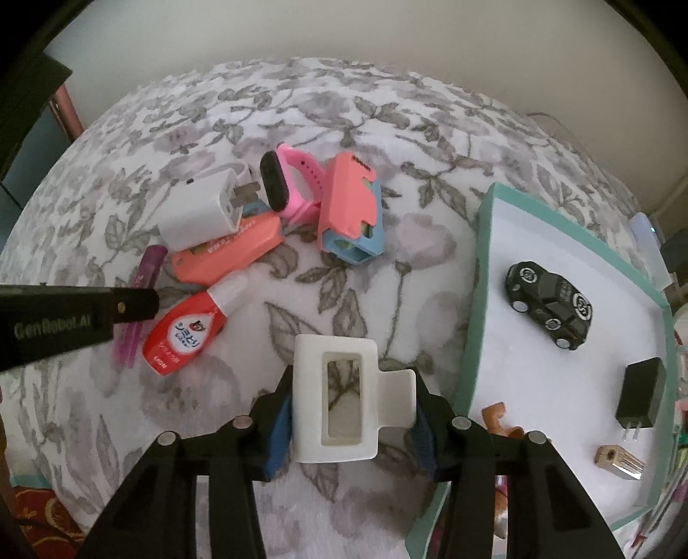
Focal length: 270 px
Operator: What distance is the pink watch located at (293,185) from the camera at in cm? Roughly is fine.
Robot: The camera is 13cm from the pink watch located at (293,185).
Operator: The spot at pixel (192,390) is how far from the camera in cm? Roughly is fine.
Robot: 12cm, roughly.
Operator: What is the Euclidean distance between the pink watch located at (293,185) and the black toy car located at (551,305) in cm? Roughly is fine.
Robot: It comes to 16cm.
